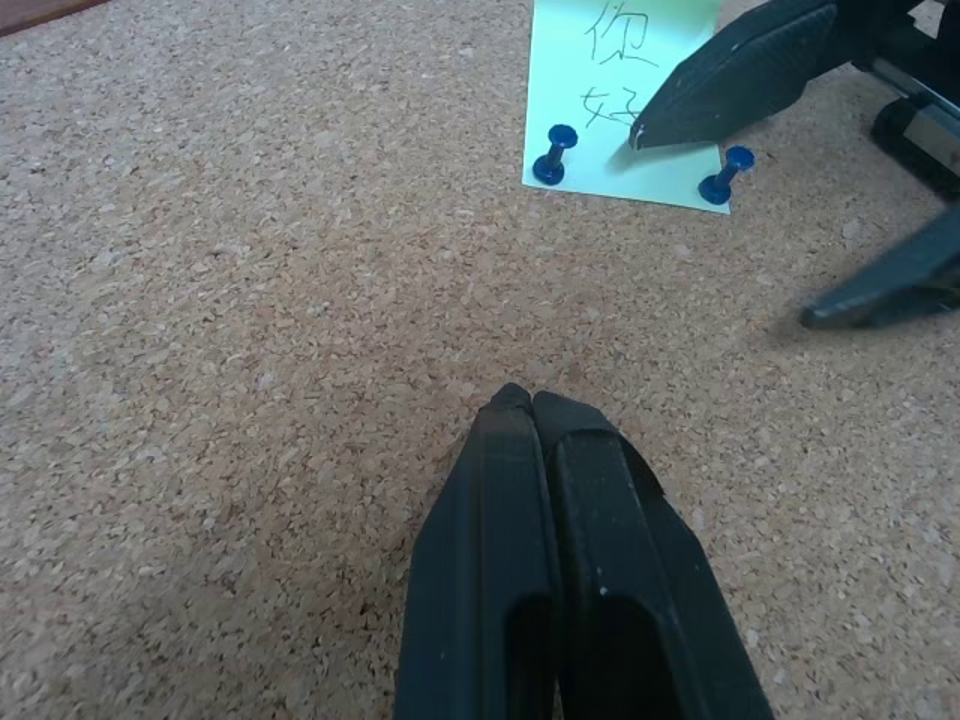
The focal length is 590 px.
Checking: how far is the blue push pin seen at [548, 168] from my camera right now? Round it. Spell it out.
Fourteen centimetres.

